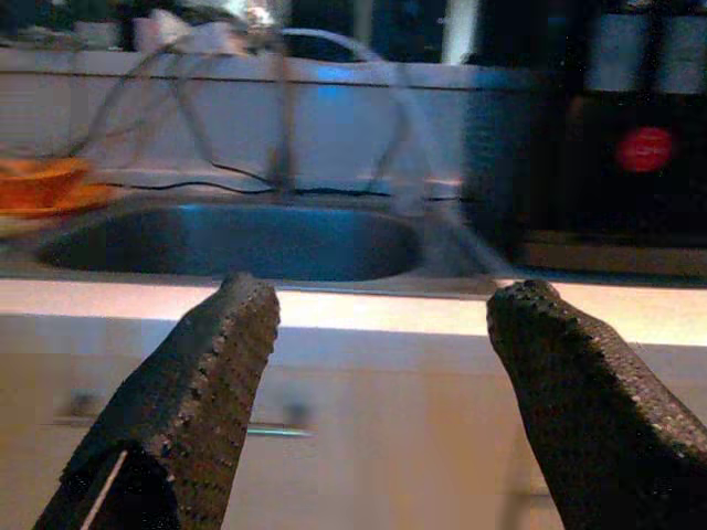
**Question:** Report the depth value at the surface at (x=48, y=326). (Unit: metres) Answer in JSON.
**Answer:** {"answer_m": 0.334}

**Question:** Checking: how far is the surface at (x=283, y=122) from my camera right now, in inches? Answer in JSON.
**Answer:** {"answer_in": 30.4}

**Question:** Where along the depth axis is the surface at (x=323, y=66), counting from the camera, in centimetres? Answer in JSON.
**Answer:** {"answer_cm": 73.5}

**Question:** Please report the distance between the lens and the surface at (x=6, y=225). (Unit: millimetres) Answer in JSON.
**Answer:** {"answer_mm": 515}

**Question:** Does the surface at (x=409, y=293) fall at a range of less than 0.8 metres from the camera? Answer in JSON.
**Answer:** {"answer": true}

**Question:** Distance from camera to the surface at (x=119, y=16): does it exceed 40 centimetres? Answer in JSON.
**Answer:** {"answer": true}

